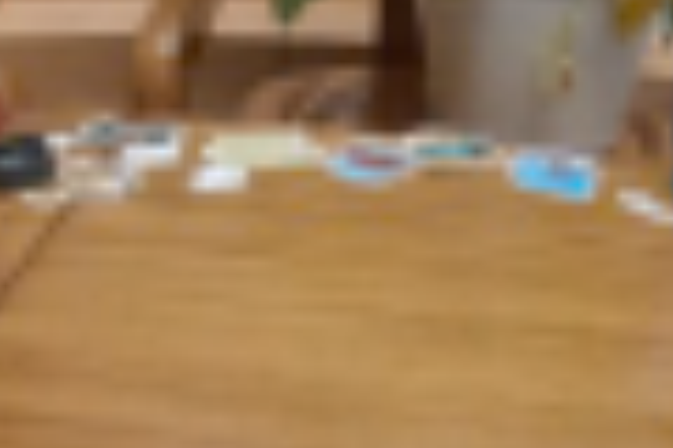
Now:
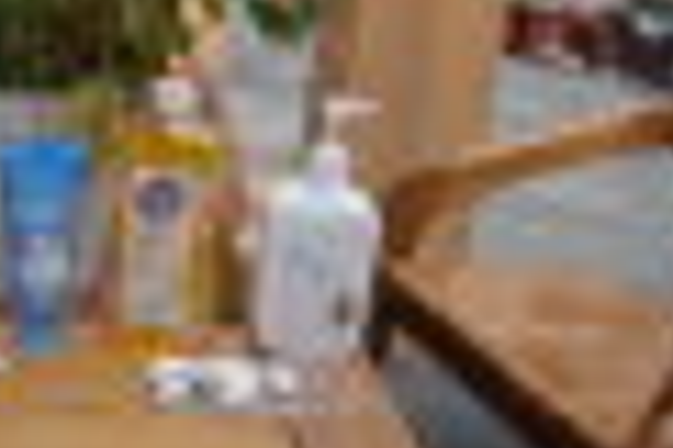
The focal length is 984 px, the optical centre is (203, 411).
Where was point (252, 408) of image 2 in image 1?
out of view
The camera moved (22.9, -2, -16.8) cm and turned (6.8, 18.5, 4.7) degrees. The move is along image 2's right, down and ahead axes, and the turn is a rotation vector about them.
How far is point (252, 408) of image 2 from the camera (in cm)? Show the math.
Match in image 1: out of view, so can't triangulate
Depth by eye: about 67.8 cm
